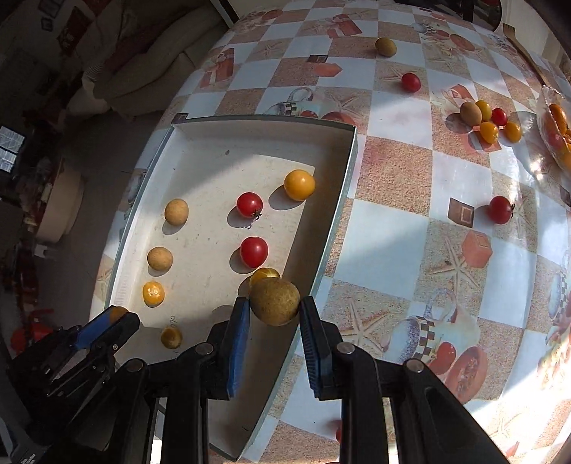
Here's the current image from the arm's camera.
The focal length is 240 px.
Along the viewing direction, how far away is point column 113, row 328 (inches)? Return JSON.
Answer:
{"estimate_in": 5}
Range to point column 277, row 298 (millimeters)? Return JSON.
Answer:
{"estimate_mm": 112}
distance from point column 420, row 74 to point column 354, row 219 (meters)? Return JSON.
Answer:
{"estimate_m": 0.20}
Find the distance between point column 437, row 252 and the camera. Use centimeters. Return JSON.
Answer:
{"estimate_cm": 15}
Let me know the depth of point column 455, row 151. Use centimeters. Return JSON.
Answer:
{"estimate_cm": 17}
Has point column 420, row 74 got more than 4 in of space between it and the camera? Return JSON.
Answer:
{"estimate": true}
